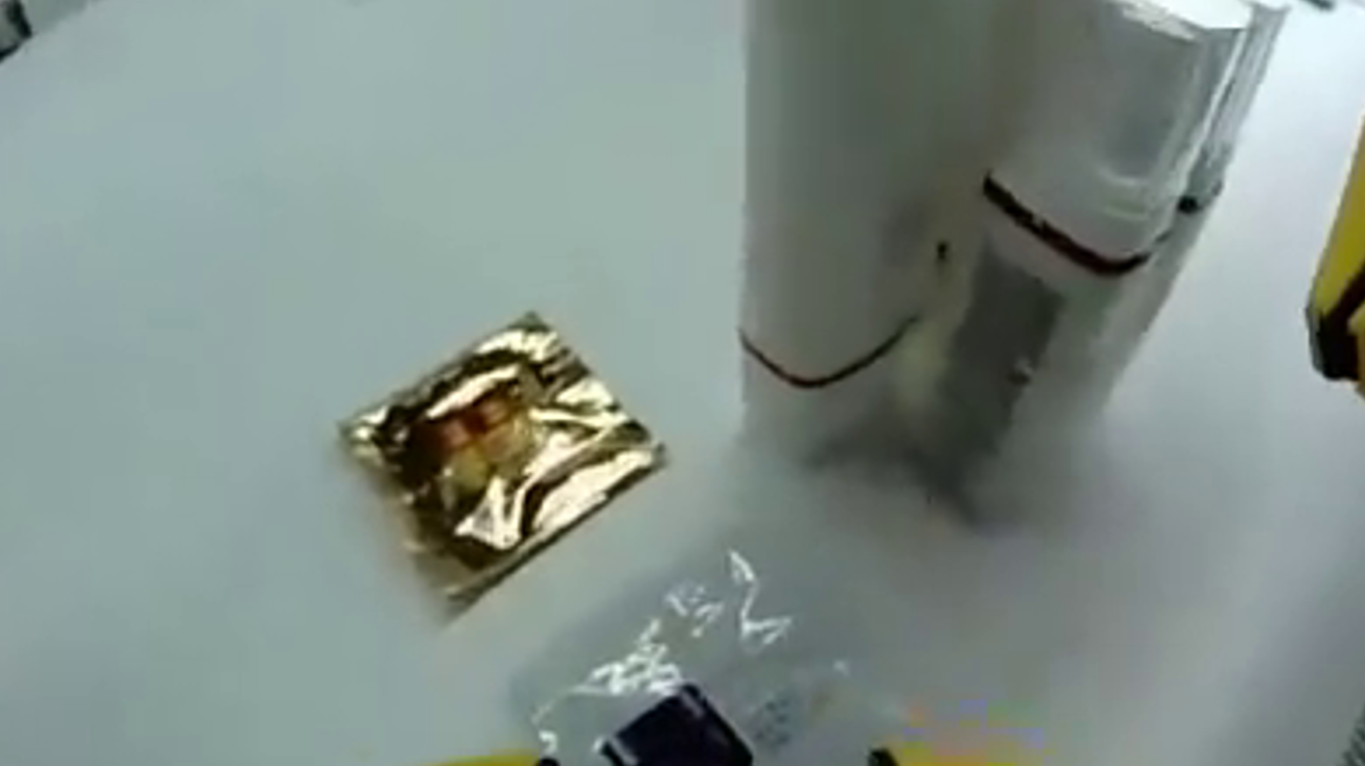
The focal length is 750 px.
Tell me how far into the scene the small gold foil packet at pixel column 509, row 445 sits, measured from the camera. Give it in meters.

0.176 meters, roughly.

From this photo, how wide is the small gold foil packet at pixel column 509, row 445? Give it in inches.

2.4 inches, roughly.

